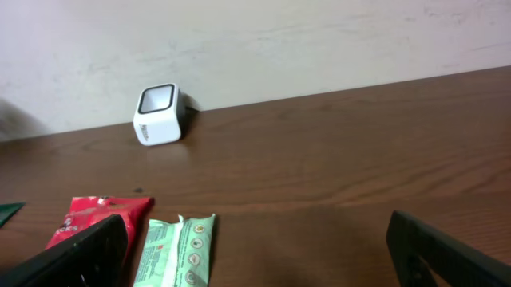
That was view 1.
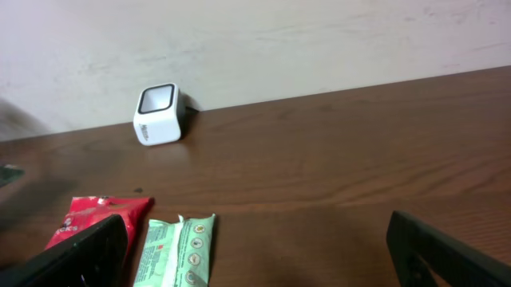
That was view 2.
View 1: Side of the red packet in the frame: left.
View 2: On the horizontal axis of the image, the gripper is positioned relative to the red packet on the right.
